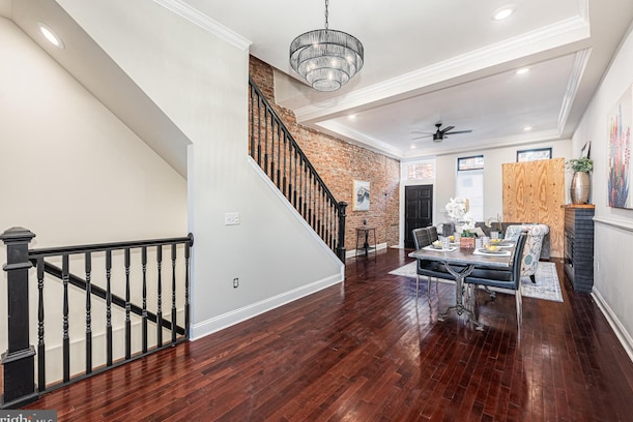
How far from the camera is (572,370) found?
220 cm

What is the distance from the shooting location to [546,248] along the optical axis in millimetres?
6699

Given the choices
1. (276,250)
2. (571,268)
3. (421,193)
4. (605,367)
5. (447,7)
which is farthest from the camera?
(421,193)

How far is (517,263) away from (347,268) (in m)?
3.49

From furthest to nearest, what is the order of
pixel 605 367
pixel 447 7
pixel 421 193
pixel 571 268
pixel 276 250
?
pixel 421 193
pixel 571 268
pixel 276 250
pixel 447 7
pixel 605 367

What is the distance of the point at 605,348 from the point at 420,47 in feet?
12.1

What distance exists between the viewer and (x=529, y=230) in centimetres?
452

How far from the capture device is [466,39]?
125 inches

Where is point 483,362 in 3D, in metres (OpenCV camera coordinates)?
(1.45, 1.32, 2.34)

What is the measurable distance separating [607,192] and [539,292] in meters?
1.74

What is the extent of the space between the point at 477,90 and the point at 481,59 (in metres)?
1.32

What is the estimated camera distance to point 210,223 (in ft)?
9.54

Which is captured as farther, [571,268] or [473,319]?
[571,268]

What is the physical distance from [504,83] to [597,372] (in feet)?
13.1

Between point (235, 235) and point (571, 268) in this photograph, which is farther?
point (571, 268)

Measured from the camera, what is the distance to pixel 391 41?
323 centimetres

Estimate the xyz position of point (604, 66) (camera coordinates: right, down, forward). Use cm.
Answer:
(348, -174, 328)

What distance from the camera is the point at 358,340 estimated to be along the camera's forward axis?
107 inches

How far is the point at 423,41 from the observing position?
3.22 m

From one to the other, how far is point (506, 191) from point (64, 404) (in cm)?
908

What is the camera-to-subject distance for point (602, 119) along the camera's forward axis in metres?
3.59

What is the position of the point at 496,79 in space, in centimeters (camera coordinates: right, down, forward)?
(274, -200, 413)
